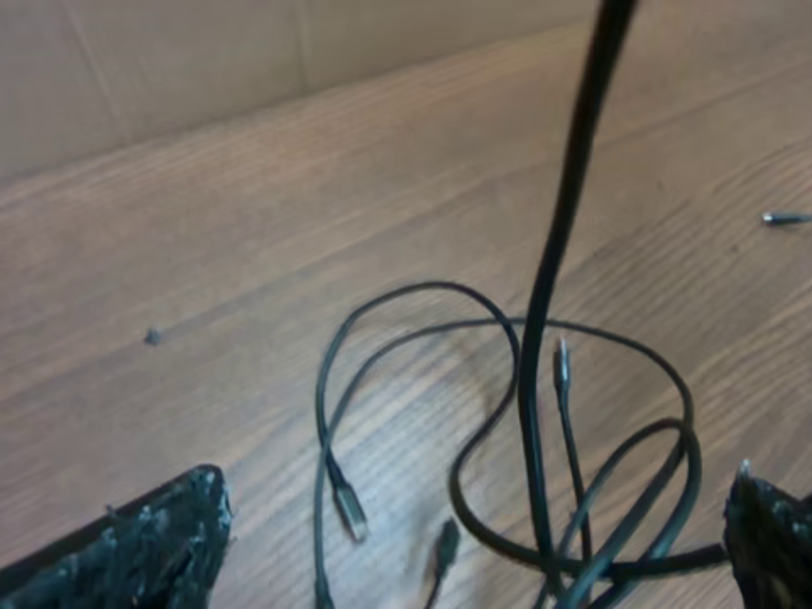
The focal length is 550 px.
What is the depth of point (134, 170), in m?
0.40
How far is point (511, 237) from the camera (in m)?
0.43
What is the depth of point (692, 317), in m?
0.42
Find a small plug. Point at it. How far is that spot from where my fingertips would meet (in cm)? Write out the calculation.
Where the fingertips would meet: pixel (481, 500), depth ≈ 9.5 cm
Small plug: pixel (347, 506), depth ≈ 30.8 cm
Forward = object depth - fingertip depth = 30.8 - 9.5 = 21.3 cm
Right of the fingertips ≈ -7.8 cm
Down from the fingertips ≈ 7.9 cm
Total distance = √(forward² + right² + down²) = √(21.3² + (-7.8)² + 7.9²) = 24.0 cm
